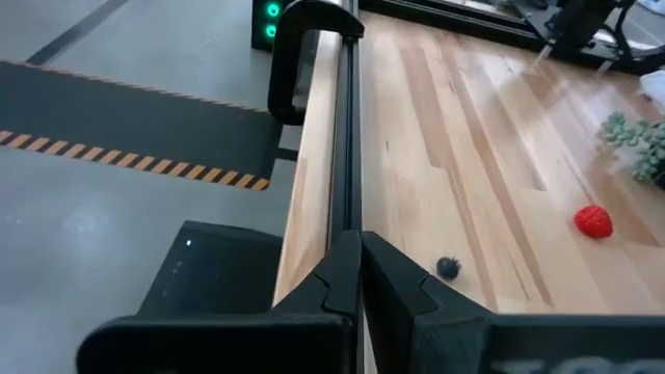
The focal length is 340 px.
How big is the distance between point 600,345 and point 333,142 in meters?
0.250

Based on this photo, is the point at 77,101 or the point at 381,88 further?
the point at 77,101

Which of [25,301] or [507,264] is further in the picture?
[25,301]

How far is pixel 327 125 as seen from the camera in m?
0.296

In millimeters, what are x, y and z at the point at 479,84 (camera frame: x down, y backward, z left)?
(-135, -429, -186)

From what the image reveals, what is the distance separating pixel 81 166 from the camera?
4.140 feet

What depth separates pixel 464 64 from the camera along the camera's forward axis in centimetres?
46.2

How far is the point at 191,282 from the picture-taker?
549 millimetres

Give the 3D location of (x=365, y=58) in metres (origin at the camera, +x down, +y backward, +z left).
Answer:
(-0.160, -0.410, -0.037)

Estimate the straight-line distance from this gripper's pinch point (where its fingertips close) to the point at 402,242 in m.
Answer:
0.132

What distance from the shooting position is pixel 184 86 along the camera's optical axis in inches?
63.05

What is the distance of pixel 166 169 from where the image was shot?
128.4cm

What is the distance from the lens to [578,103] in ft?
1.481

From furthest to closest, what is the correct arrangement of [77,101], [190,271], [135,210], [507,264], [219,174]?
[77,101] > [219,174] > [135,210] > [190,271] > [507,264]

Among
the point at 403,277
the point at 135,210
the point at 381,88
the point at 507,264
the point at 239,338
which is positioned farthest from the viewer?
the point at 135,210

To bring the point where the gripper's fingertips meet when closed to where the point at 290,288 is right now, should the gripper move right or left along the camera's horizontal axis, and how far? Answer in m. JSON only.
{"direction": "left", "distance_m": 0.036}

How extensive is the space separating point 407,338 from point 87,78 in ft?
6.412

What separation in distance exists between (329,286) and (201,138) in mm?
1480

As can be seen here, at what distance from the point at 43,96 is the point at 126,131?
42.2cm

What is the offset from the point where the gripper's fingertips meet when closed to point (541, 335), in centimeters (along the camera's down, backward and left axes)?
(-0.4, 7.4, -1.2)

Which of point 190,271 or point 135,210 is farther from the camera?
point 135,210

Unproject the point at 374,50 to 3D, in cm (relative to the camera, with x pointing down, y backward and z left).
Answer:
(-18.0, -43.3, -5.1)

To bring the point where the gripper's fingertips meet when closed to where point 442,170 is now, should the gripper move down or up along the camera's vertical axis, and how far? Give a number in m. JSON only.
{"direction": "up", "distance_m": 0.036}

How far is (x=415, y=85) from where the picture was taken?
1.284 feet

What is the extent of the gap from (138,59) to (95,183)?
78.2cm

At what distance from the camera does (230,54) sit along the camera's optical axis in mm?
1866

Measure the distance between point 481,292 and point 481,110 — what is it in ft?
0.791
